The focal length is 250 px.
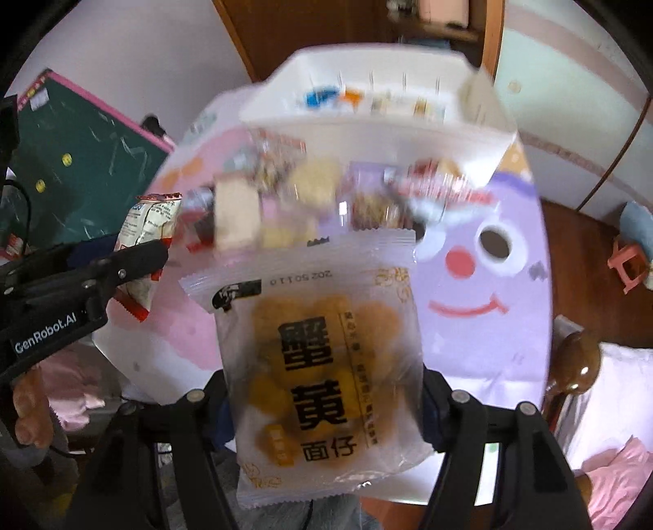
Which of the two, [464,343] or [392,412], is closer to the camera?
[392,412]

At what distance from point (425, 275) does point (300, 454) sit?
18.6 cm

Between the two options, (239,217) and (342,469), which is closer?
(342,469)

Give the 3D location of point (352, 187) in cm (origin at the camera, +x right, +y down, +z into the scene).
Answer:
(2.7, -10.2, 26.0)

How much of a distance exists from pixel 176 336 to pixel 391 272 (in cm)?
26.2

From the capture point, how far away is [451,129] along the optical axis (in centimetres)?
16.9

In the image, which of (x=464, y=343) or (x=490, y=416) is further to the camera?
(x=464, y=343)

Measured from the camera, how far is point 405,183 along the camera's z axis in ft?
0.700

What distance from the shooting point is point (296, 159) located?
25.5 cm

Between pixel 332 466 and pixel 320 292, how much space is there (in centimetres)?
6.0

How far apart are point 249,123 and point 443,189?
205 mm

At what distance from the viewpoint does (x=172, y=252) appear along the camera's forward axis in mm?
289

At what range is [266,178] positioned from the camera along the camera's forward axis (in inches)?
9.87

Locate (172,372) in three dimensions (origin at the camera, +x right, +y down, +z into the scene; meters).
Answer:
(-0.176, 0.105, 0.231)

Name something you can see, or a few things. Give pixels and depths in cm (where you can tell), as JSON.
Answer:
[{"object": "round table", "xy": [469, 334], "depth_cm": 18.7}, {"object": "Lipo packet", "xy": [149, 227]}]

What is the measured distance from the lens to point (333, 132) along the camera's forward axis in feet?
0.713

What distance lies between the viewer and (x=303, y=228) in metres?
0.239

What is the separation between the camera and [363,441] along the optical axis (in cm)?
6.9
